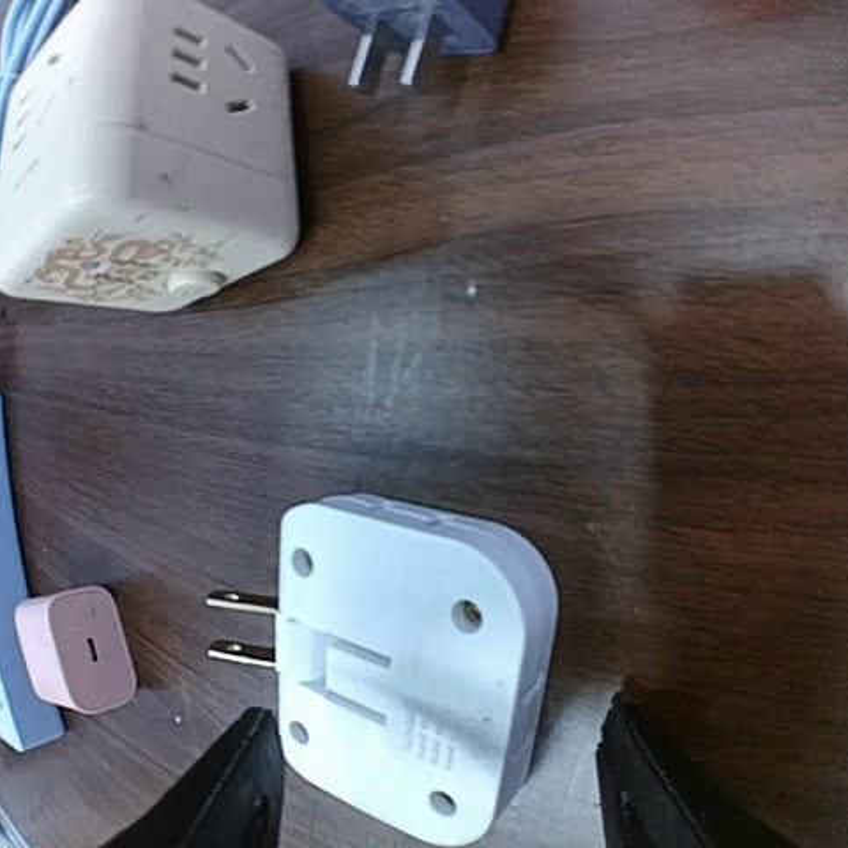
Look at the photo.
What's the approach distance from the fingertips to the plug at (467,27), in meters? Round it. Roughly 0.05 meters.
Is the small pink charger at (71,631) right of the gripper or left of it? Left.
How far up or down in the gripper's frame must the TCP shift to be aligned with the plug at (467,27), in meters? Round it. 0.12 meters up.
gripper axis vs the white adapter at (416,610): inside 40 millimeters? Yep.
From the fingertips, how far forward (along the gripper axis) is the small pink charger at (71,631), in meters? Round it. Roughly 0.06 meters.
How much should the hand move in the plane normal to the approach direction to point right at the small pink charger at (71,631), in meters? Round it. 0.12 meters left; 0.04 meters down.
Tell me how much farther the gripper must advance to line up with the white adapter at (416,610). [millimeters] Roughly 14 millimeters.
